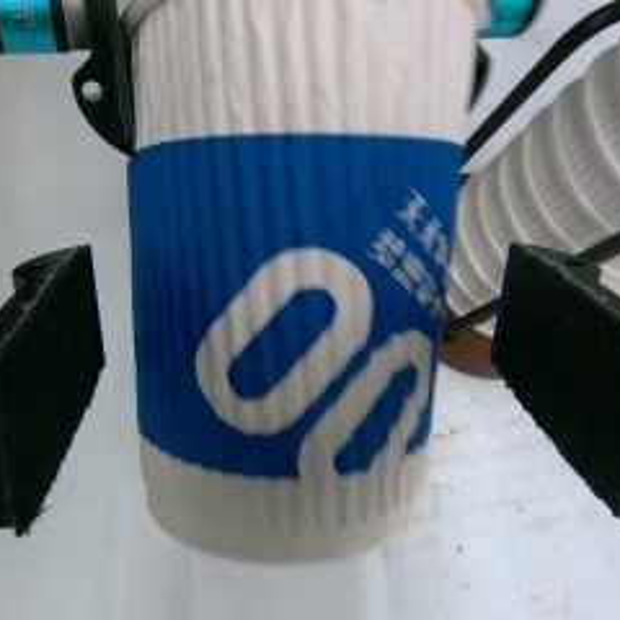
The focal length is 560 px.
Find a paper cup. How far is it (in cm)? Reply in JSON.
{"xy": [300, 96], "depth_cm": 7.5}
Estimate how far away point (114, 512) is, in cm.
20.6
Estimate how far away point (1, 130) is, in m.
0.249
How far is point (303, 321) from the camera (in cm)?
8.1
